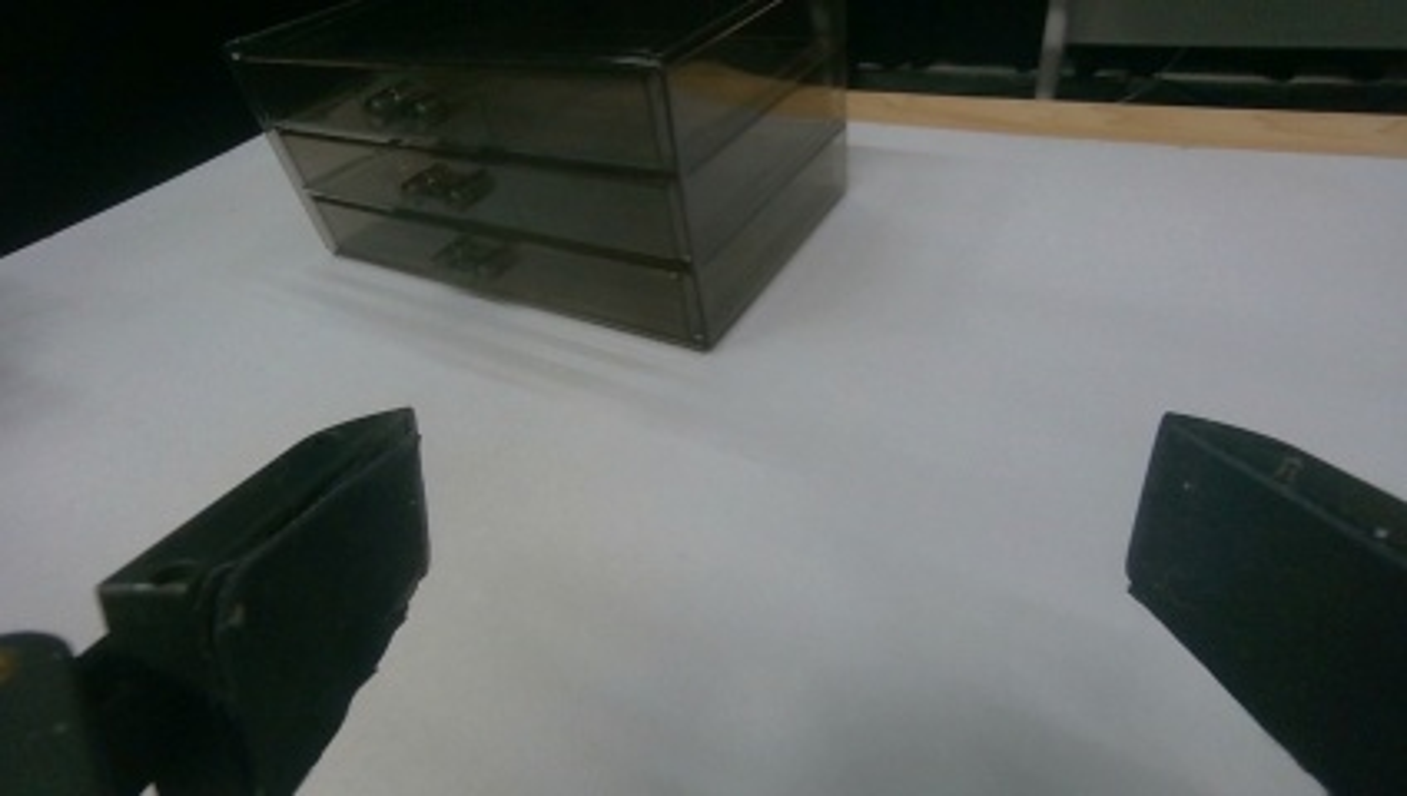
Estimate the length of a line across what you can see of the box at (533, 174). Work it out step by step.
Real size ≈ 26.0 cm
Edges: (290, 174), (844, 174)
Size in the image = 844 - 290 = 554 px
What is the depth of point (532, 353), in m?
0.286
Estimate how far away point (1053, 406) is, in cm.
22.7
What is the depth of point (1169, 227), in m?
0.289
